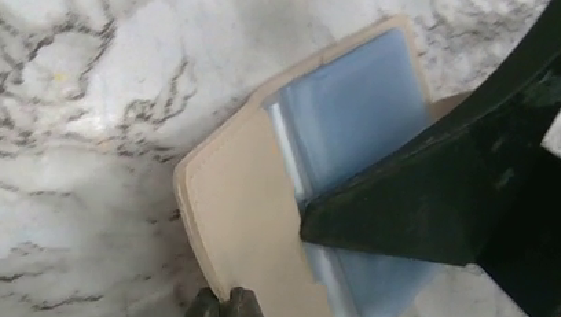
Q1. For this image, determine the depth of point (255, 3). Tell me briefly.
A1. Close to 7.6 in.

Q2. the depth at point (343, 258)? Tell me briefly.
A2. The camera is 8.1 in from point (343, 258).

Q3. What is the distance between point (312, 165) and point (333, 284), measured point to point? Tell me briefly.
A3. I get 1.6 in.

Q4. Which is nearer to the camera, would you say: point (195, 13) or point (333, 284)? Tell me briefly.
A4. Point (195, 13), I think.

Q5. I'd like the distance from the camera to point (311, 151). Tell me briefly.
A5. That's 7.9 in.

